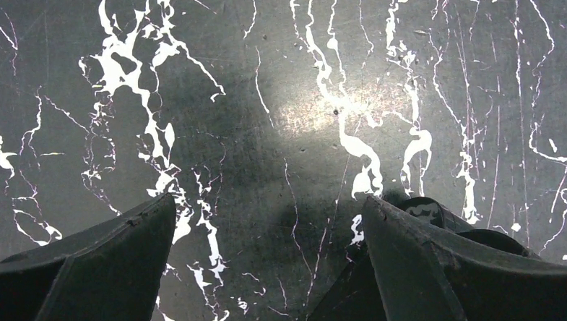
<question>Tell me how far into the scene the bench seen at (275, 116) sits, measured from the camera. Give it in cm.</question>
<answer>21.3 centimeters</answer>
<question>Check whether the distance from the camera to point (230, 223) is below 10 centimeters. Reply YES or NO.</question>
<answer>NO</answer>
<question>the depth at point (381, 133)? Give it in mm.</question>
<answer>220 millimeters</answer>
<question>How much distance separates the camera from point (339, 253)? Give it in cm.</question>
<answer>23.1 centimeters</answer>
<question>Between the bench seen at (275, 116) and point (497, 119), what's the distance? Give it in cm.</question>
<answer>15.8 centimeters</answer>
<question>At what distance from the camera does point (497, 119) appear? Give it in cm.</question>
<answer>22.5 centimeters</answer>
